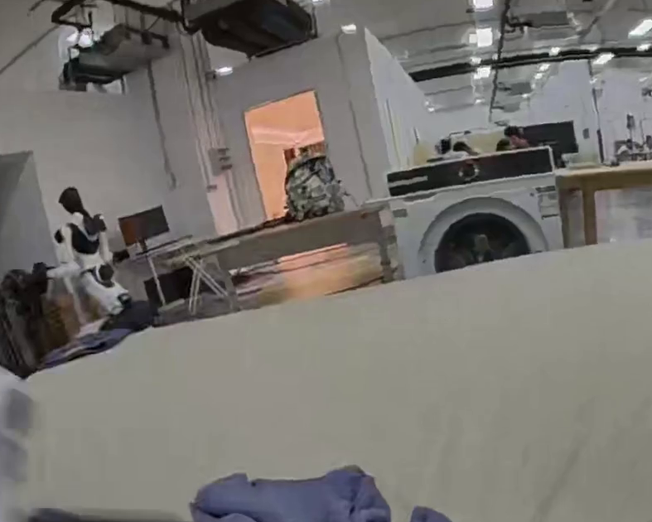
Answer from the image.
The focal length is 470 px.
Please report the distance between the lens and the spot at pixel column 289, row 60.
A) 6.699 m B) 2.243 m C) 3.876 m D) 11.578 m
A) 6.699 m

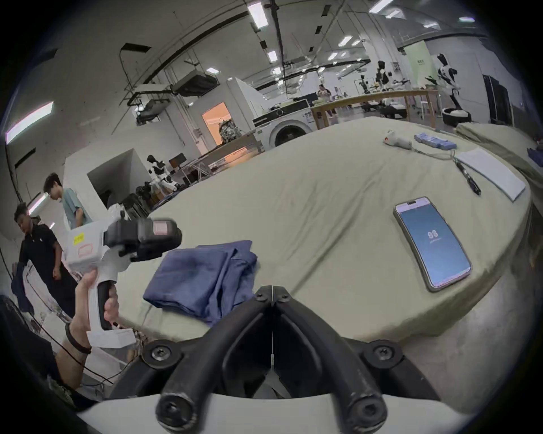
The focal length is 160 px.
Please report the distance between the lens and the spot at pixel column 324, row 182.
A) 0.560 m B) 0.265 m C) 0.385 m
C) 0.385 m

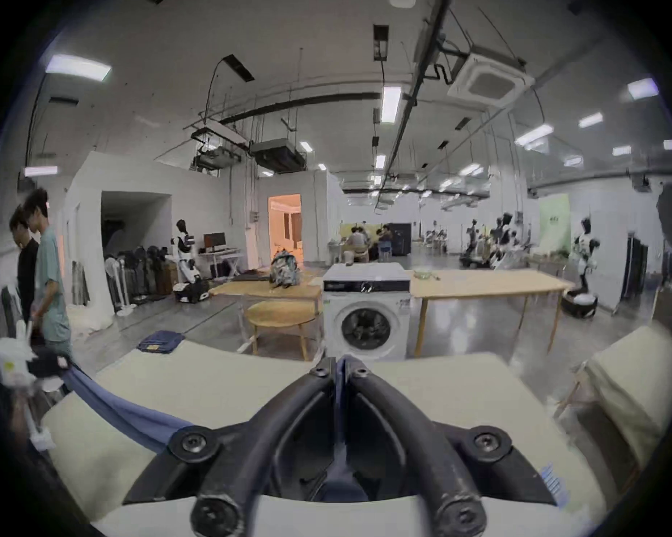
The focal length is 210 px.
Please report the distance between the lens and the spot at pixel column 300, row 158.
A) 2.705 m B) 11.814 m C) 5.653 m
C) 5.653 m

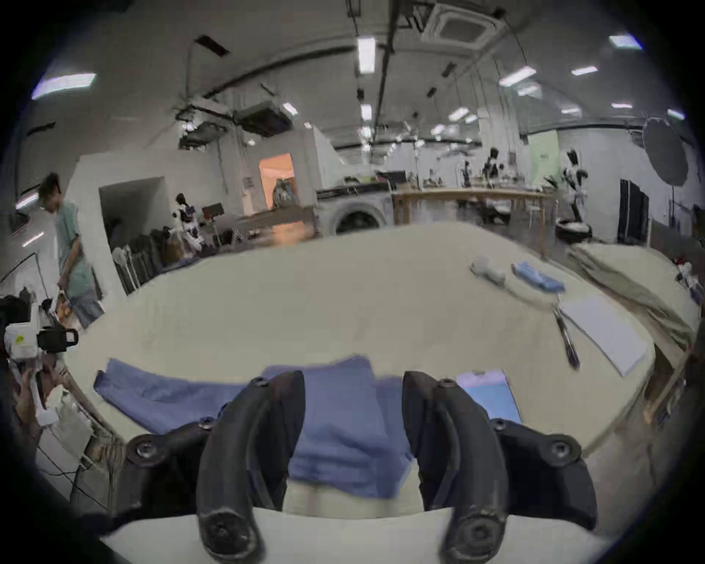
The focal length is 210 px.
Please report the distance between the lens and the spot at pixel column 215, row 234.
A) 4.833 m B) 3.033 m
A) 4.833 m

